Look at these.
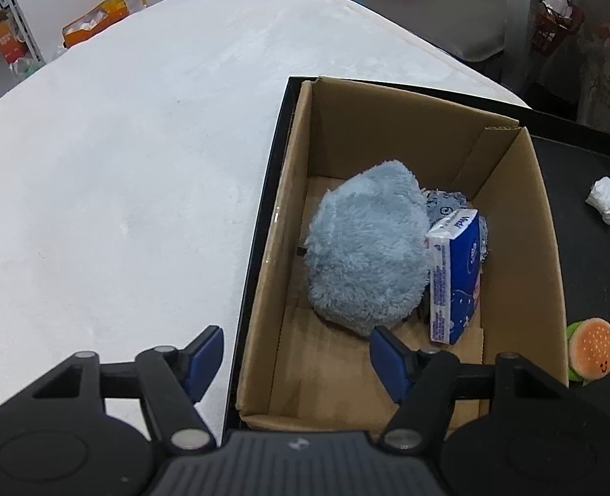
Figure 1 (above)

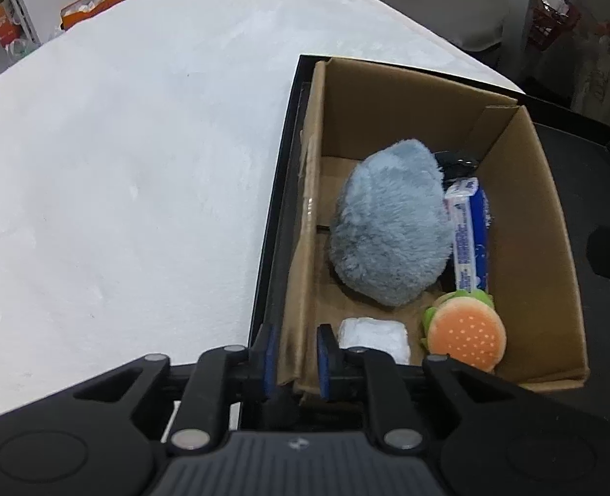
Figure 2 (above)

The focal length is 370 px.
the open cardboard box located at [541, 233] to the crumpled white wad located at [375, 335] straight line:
122 mm
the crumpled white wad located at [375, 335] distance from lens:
199 mm
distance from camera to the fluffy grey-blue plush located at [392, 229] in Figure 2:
187 mm
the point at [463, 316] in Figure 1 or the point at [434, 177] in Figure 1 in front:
the point at [463, 316] in Figure 1
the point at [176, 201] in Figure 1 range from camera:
293 mm
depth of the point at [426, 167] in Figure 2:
207 mm
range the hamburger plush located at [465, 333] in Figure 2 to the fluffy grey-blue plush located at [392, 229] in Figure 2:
77 mm
